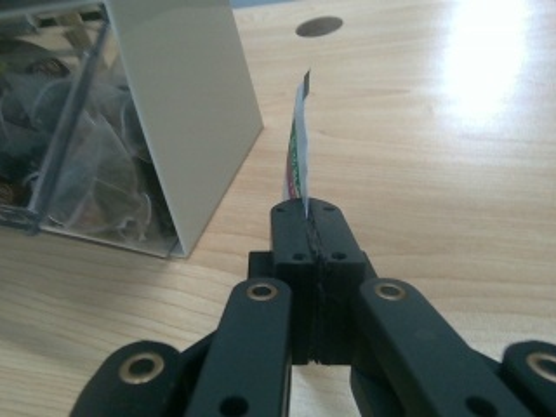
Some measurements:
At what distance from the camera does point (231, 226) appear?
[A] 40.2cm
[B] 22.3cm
[B] 22.3cm
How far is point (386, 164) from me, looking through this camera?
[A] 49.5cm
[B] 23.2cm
[B] 23.2cm
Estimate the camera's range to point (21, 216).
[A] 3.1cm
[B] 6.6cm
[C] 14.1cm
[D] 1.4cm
[C] 14.1cm
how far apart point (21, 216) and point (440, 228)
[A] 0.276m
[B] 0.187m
[B] 0.187m
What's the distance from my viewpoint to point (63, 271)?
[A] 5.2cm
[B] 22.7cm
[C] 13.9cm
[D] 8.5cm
[B] 22.7cm
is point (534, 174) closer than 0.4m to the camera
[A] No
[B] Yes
[B] Yes
